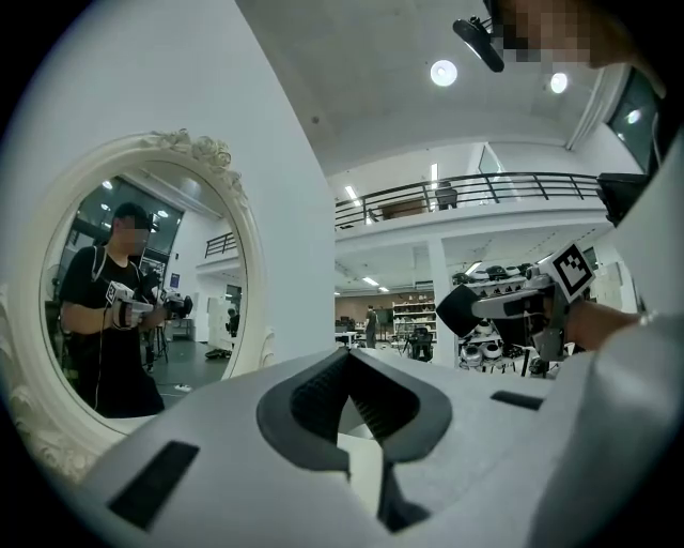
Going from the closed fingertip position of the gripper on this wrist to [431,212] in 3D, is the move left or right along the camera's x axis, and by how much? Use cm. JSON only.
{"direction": "right", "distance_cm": 150.3}

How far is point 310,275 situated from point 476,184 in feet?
12.57

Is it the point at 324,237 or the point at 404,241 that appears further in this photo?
the point at 404,241

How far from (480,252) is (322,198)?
166.12 inches

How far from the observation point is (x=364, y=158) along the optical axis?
3.71 m

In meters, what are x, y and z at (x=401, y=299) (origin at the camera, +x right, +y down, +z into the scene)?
(2.243, 1.084, 6.083)

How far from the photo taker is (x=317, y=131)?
10.858 ft

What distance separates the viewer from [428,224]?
2521 millimetres

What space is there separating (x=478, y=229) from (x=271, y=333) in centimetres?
316.6

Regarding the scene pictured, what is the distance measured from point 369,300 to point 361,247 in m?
3.73

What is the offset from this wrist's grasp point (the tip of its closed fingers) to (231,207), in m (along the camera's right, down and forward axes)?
(-0.306, -0.224, 0.250)

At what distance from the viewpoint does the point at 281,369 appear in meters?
0.07

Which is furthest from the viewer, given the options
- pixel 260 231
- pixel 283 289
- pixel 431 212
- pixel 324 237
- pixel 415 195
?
pixel 415 195

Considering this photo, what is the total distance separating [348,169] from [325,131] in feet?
3.90

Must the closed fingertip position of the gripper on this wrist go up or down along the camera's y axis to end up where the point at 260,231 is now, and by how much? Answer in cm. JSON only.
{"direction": "up", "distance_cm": 17.4}

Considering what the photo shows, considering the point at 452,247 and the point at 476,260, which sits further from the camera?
the point at 476,260

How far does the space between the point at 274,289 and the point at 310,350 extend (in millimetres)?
342

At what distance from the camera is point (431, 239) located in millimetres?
2468

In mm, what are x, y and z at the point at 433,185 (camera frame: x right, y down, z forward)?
(1924, -1852, 2987)

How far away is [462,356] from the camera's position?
198.5 centimetres

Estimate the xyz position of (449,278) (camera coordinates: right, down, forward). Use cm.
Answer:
(168.1, 11.7, 231.4)

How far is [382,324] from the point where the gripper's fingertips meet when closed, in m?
6.25

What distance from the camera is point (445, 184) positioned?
2.90m

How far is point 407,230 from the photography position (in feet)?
8.75

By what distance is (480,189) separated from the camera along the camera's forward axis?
256.0 centimetres

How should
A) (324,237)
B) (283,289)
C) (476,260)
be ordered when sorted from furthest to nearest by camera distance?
(476,260), (324,237), (283,289)
